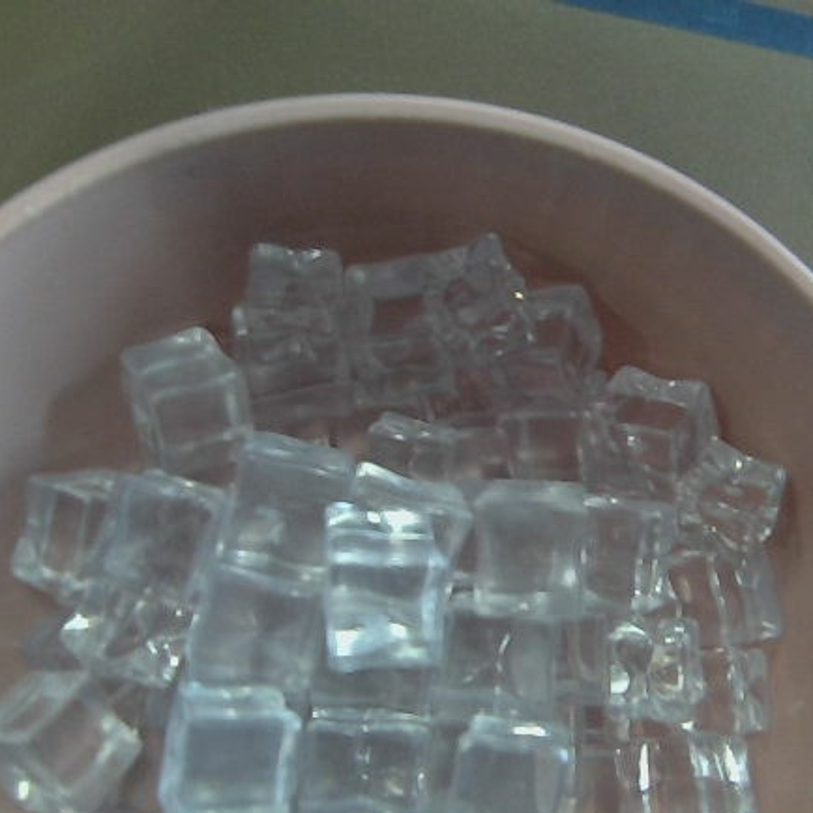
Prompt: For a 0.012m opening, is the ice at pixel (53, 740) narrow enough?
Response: No

